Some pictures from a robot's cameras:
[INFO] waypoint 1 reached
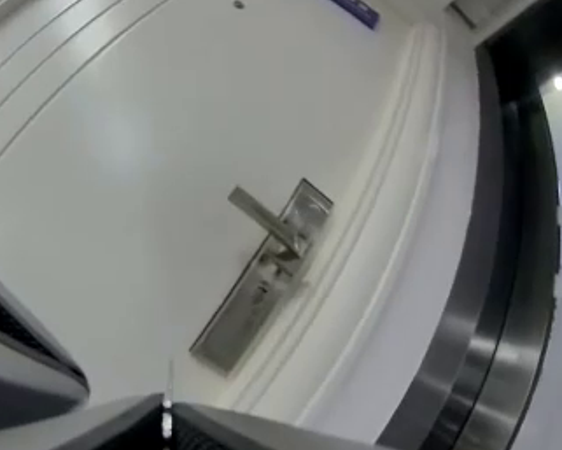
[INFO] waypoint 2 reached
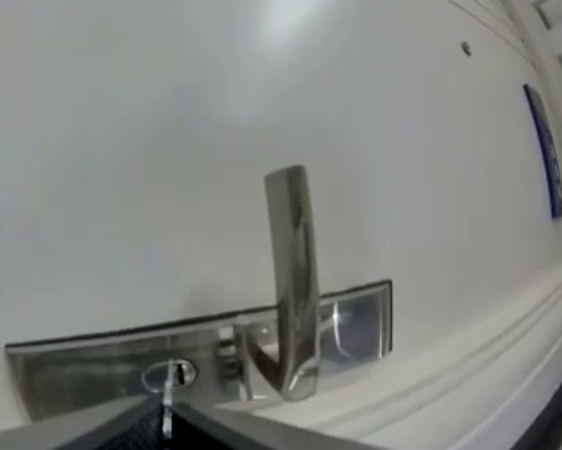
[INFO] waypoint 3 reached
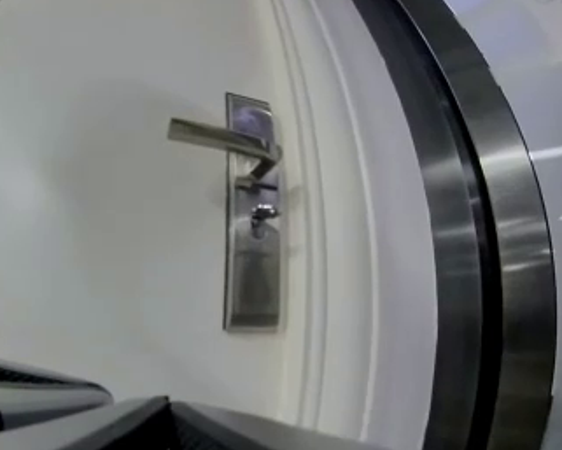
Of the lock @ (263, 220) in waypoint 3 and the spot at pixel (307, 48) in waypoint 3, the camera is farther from the spot at pixel (307, 48) in waypoint 3.
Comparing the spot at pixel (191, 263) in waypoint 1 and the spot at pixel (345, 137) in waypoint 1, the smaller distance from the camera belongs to the spot at pixel (191, 263) in waypoint 1.
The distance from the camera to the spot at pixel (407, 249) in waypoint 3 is 0.435 m.
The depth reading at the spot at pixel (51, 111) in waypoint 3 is 0.235 m.
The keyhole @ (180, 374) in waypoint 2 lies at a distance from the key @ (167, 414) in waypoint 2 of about 0.083 m.
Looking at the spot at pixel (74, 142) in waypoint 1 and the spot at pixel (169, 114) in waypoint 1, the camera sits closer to the spot at pixel (74, 142) in waypoint 1.
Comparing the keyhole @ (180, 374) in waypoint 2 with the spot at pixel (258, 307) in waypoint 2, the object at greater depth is the spot at pixel (258, 307) in waypoint 2.
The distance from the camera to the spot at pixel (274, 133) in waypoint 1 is 0.464 m.
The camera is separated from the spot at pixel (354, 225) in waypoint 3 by 0.362 m.
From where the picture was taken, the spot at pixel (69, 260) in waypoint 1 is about 0.275 m away.
